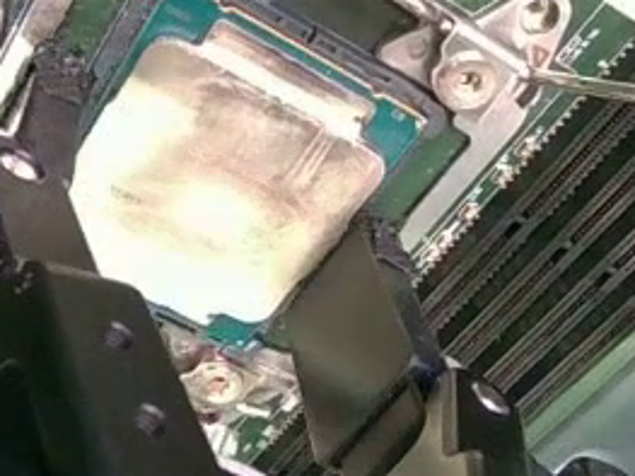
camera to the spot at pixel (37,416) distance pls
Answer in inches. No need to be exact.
Approximately 3 inches

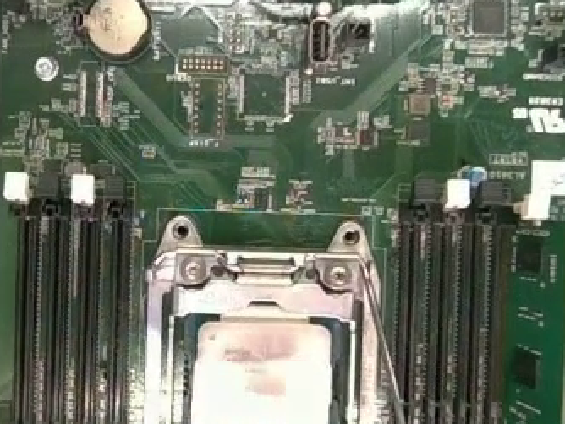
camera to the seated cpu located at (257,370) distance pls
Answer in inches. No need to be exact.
Approximately 8 inches

